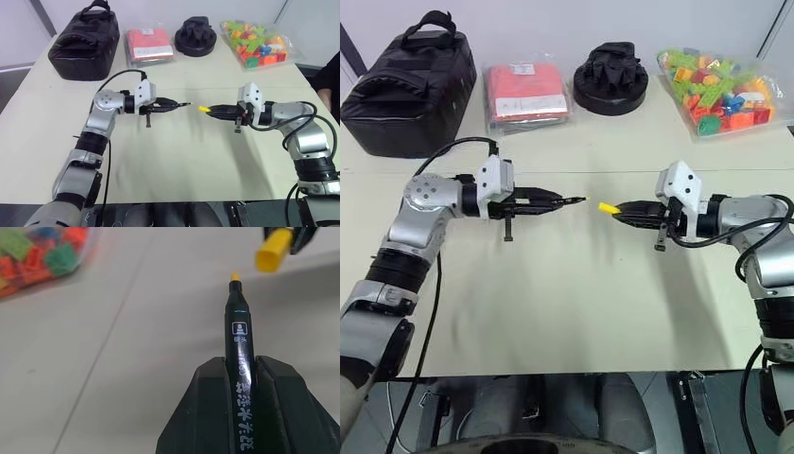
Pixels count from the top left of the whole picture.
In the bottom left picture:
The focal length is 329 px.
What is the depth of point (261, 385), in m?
0.082
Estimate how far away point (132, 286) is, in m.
0.395
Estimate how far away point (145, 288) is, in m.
0.382
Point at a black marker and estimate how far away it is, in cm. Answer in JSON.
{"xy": [239, 357], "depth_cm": 9.3}
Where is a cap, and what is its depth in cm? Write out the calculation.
Pixel: (274, 251)
Edge pixels: (263, 243), (285, 256)
Span in pixels = √((285 - 263)² + (256 - 243)²) = 26 px
Physical span ≈ 1.1 cm
Distance = focal length × physical span / span in pixels = 329 × 1.1 / 26 = 13.9 cm
